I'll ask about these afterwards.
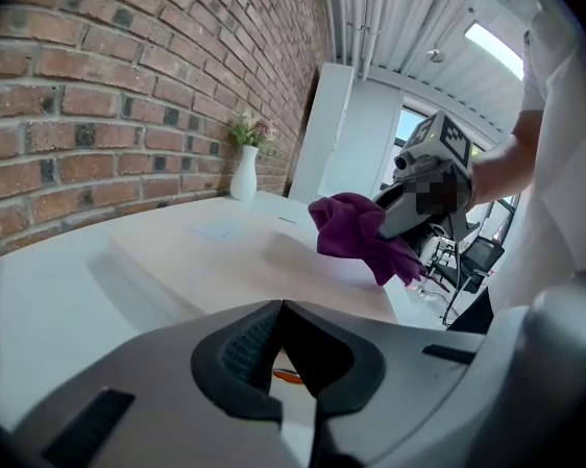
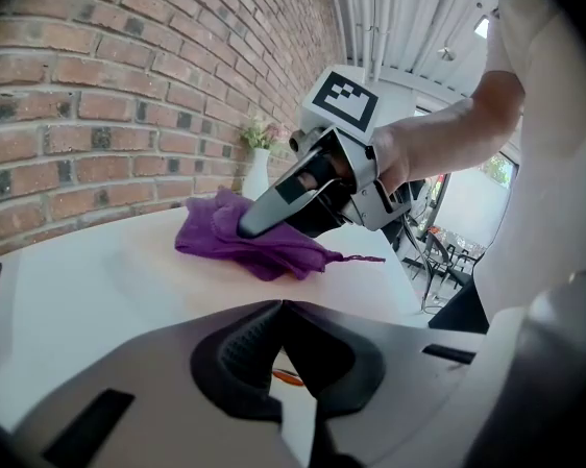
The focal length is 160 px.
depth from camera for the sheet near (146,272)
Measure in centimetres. 16.6
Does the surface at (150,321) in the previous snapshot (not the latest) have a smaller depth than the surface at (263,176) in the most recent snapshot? Yes
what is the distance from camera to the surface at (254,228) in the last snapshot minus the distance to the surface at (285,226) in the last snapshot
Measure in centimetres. -2.4
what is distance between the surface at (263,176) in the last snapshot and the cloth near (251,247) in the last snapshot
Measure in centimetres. 49.5
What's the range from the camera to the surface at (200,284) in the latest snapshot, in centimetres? 18.9
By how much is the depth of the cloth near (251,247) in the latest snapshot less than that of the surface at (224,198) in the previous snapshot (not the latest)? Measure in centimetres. 41.5
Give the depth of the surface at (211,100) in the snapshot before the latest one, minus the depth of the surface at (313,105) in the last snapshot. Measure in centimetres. 24.1
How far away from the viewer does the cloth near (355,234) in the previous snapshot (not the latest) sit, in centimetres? 15.7
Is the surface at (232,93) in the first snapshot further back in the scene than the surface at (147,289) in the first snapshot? Yes
